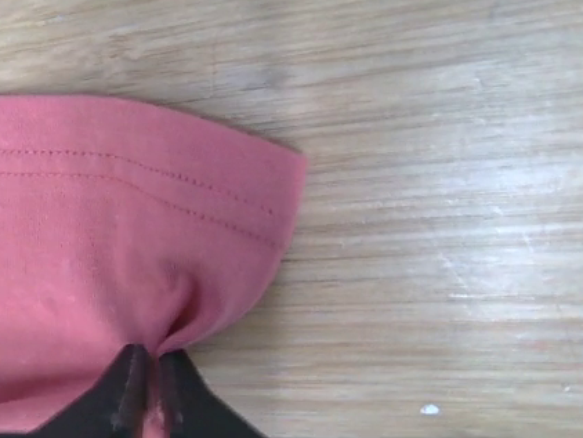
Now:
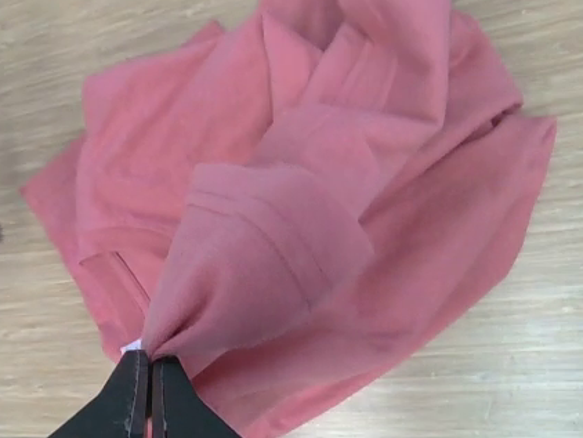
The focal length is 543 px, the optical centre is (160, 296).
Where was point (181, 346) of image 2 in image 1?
moved
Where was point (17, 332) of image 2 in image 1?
out of view
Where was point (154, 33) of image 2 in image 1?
out of view
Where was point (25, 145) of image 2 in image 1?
out of view
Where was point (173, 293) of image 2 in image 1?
moved
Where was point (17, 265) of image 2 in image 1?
out of view
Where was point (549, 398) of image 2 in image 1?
out of view
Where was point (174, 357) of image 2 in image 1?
on the gripper
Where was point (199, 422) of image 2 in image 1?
on the gripper
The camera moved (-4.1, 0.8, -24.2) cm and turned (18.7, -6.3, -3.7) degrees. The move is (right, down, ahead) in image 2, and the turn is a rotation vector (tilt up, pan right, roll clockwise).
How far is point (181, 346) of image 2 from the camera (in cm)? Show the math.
In image 1: it moved, so can't triangulate
Depth by eye ≈ 13.6 cm
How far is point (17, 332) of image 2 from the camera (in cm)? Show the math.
In image 1: out of view, so can't triangulate
Depth by eye ≈ 44.8 cm
